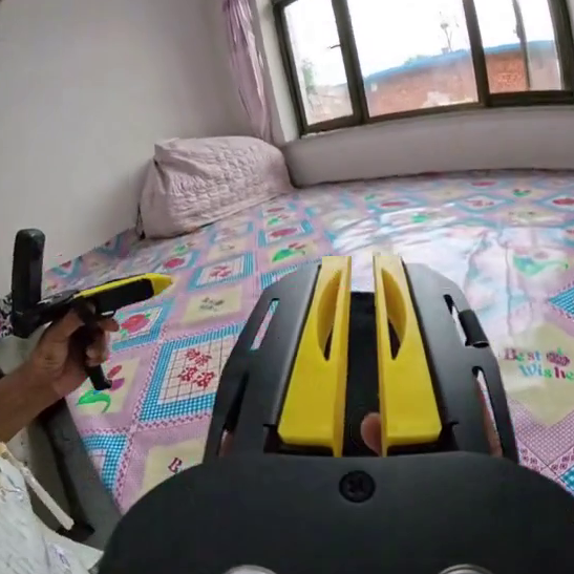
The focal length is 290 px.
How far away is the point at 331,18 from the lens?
1666 mm

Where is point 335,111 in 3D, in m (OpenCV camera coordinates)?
(0.328, -1.396, 2.094)

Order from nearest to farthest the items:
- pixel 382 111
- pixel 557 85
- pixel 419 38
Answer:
pixel 557 85
pixel 419 38
pixel 382 111

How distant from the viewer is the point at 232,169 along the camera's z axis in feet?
6.44

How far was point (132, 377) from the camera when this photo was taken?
0.68 m

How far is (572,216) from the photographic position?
70.8 centimetres

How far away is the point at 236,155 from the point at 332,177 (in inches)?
29.36

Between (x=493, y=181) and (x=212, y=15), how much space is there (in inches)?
100.74

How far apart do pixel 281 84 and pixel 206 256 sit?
5.506ft

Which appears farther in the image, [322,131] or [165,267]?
[322,131]

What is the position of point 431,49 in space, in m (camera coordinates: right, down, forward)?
(0.874, -1.594, 1.411)

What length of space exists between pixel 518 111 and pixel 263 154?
1.79m

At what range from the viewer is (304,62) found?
2000 mm

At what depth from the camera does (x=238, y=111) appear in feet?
7.42

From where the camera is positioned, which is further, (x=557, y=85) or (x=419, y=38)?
(x=419, y=38)

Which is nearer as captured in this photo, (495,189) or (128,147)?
(495,189)

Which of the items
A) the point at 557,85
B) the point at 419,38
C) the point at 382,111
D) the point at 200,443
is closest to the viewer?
the point at 200,443

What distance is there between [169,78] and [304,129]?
1.18 meters

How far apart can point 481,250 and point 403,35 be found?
5.881 ft

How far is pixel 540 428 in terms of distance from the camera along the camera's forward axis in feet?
0.89

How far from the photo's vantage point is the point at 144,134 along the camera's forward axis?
1925 mm

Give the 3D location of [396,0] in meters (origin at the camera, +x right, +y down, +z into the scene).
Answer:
(0.608, -1.959, 1.334)

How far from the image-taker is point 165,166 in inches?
70.62
